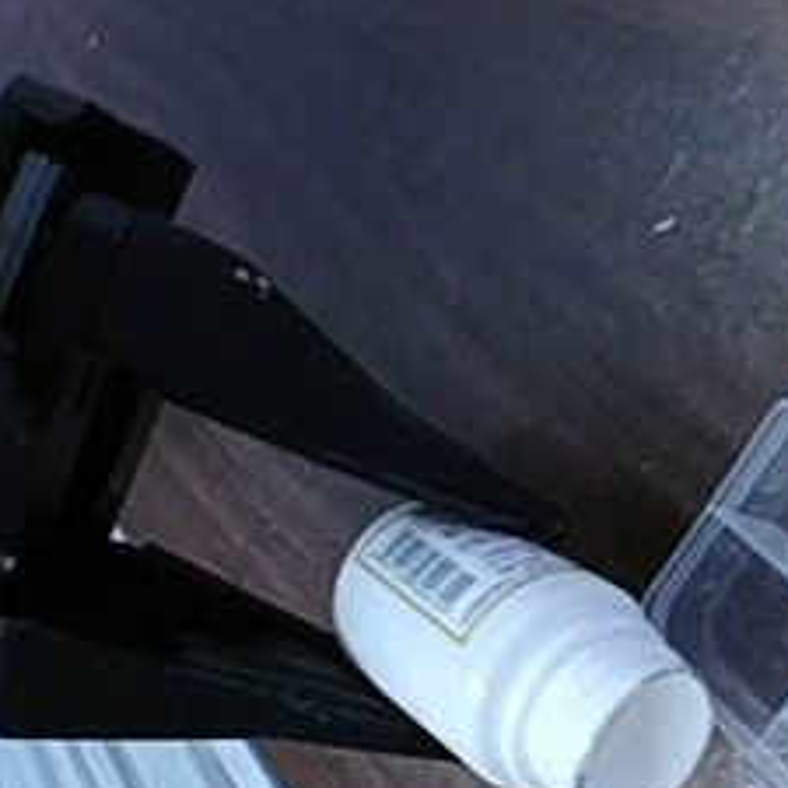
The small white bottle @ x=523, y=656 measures 0.03 metres across.
